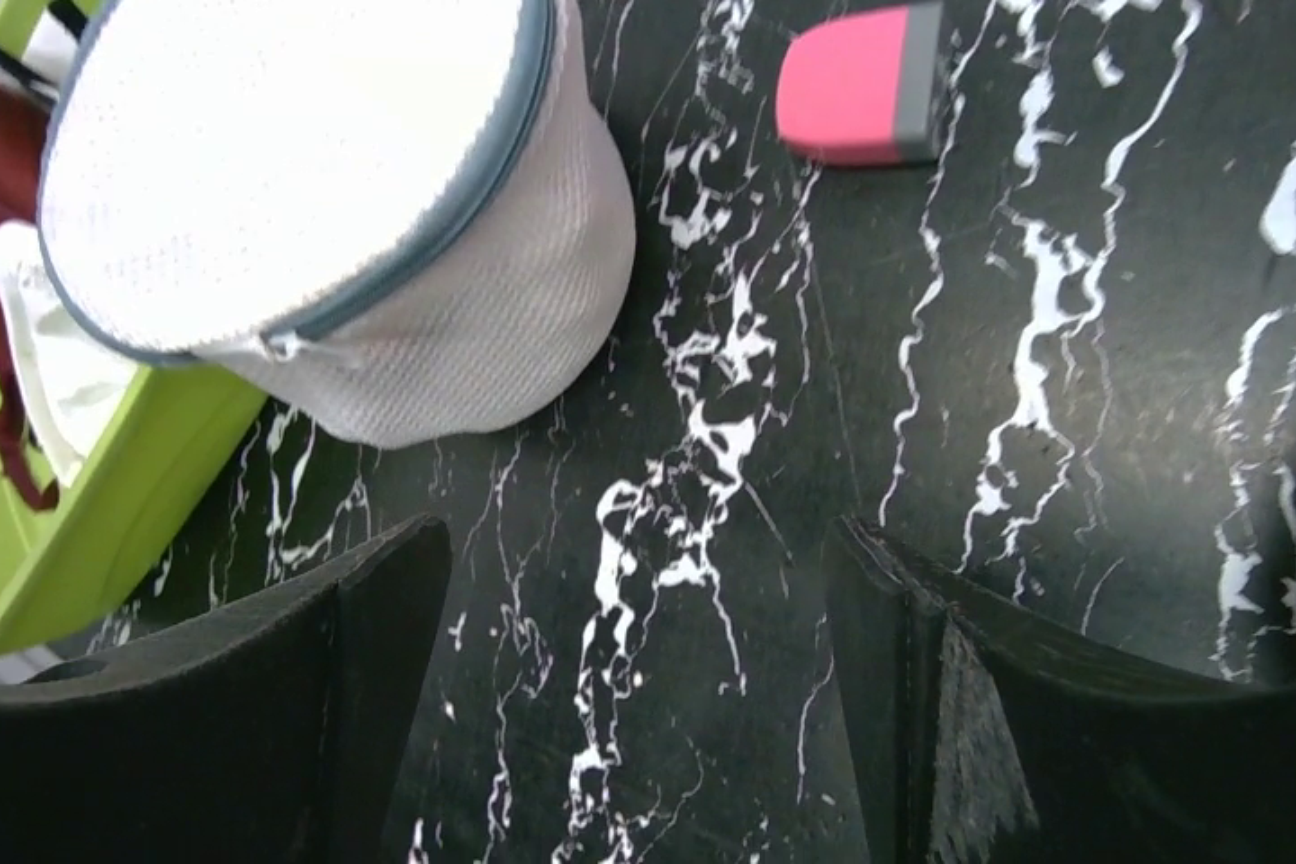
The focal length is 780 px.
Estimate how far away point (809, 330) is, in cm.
26.9
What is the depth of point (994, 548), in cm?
23.5
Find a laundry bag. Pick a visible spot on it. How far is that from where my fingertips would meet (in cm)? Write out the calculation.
Where the fingertips would meet: at (632, 530), depth ≈ 14.9 cm
Laundry bag: at (339, 202), depth ≈ 18.8 cm
Ahead = object depth - fingertip depth = 18.8 - 14.9 = 3.9 cm
Right of the fingertips ≈ -7.3 cm
Down from the fingertips ≈ -7.5 cm
Total distance = sqrt(ahead^2 + right^2 + down^2) = sqrt(3.9^2 + (-7.3)^2 + (-7.5)^2) = 11.2 cm
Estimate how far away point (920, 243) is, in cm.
25.2
